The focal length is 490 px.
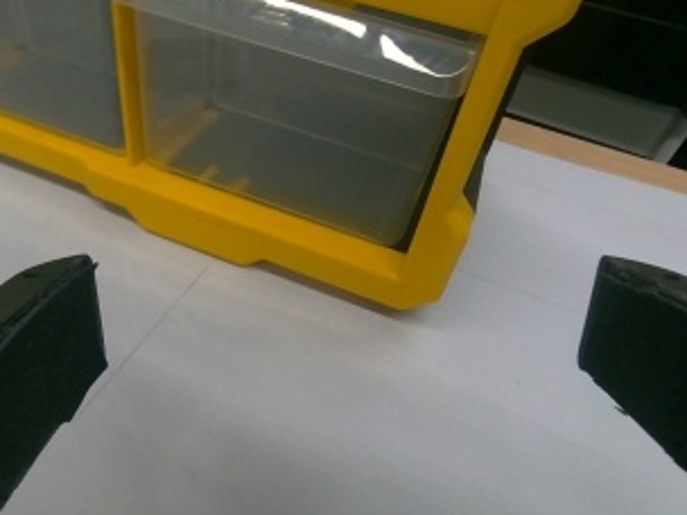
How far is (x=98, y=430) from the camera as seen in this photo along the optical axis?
0.462 ft

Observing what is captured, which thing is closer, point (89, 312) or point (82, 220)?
point (89, 312)

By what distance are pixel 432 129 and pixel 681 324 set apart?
3.81 inches

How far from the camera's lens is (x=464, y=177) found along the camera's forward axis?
154 millimetres

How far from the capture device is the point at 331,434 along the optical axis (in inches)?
6.15

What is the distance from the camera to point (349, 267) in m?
0.184

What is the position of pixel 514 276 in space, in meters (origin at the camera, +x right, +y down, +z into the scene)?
(0.078, 0.009, 0.234)

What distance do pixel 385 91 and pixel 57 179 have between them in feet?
0.540

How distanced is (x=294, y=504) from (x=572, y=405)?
10.8 cm

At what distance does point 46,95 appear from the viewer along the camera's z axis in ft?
0.644

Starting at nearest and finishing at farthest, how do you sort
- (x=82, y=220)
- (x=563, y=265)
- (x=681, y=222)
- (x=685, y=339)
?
(x=685, y=339) → (x=82, y=220) → (x=563, y=265) → (x=681, y=222)

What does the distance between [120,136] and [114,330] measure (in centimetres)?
8.2

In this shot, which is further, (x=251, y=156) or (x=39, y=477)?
(x=251, y=156)

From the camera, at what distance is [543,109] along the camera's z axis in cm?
138.4

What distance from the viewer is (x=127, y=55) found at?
0.170 m

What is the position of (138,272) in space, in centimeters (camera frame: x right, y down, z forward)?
(-8.2, 0.6, 19.1)

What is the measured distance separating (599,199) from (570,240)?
5.7cm

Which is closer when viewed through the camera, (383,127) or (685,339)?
(685,339)

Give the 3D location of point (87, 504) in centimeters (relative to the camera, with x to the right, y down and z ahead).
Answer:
(-6.9, 6.7, 12.6)

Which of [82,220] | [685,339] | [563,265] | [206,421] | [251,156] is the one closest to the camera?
[685,339]

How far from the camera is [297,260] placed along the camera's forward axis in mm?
190

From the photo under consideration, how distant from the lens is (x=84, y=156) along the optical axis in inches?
7.87

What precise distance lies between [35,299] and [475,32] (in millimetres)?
123
